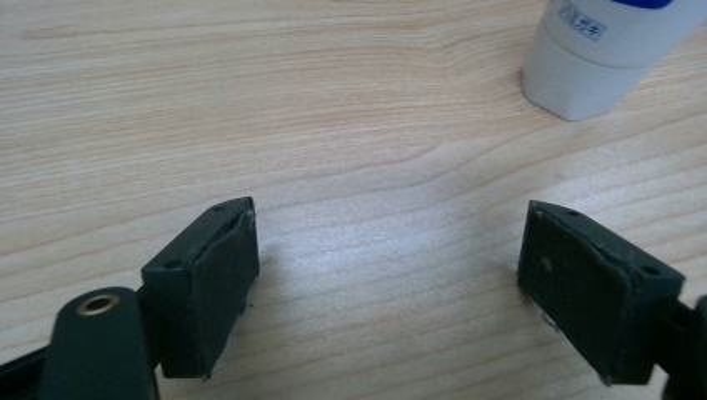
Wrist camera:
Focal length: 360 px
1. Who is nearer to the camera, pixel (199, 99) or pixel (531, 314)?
Pixel (531, 314)
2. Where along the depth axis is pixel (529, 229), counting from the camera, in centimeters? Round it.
~9 centimetres
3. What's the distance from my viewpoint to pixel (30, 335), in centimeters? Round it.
~10 centimetres
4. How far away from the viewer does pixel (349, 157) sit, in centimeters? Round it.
~12 centimetres
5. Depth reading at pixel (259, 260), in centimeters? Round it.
~11 centimetres
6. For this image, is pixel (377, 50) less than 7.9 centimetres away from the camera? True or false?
False
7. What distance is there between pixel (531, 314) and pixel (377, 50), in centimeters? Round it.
~11 centimetres
